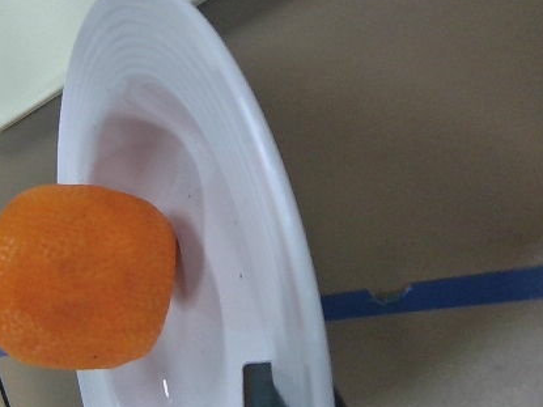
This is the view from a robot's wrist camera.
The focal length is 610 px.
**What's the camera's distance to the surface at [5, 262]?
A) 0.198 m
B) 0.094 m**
A

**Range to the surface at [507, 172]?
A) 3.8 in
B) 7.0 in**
B

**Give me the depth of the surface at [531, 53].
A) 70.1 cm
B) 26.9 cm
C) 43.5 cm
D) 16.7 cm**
D

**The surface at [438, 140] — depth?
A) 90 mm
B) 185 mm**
B

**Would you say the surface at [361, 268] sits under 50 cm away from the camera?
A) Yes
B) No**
A

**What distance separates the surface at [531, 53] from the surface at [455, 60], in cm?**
2.0 cm

